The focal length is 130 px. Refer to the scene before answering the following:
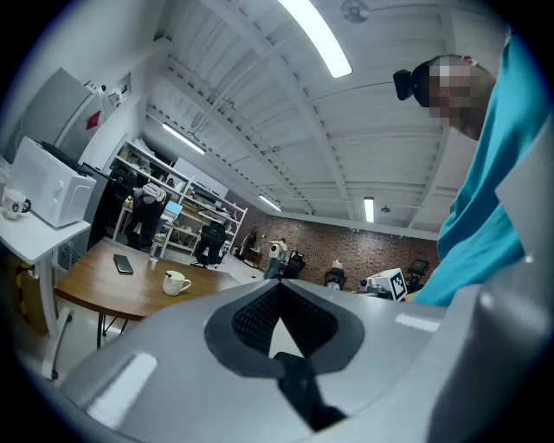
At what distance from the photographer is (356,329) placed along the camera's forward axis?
0.136 ft
